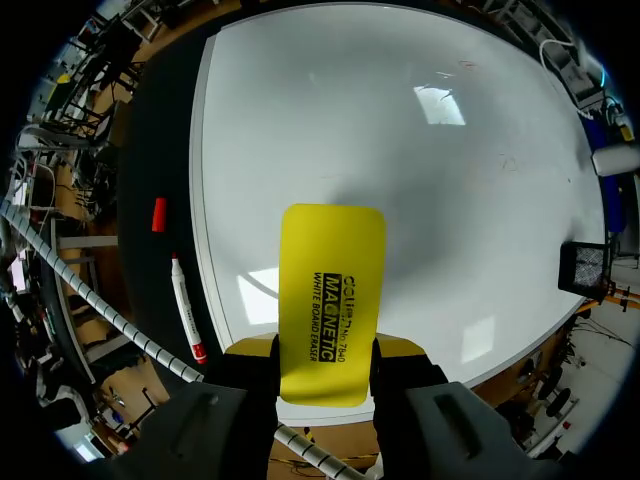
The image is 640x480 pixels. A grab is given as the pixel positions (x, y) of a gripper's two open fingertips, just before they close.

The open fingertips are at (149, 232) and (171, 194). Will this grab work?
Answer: No

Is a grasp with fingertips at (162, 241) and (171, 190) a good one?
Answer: No

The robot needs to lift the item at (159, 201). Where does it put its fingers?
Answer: [[158, 237], [159, 192]]

